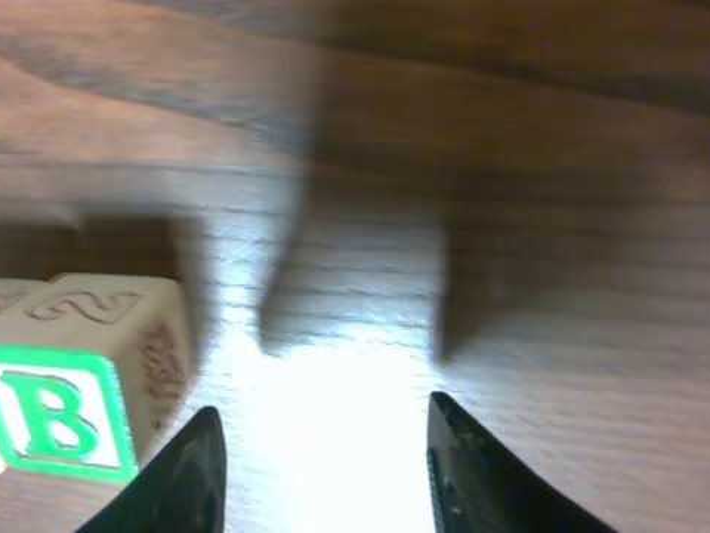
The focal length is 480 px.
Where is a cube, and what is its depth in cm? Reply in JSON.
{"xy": [80, 357], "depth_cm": 8.2}
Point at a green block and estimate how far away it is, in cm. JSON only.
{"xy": [46, 387], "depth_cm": 8.5}
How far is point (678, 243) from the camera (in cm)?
8.6
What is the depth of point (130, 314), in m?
0.093
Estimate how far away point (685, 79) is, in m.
0.076
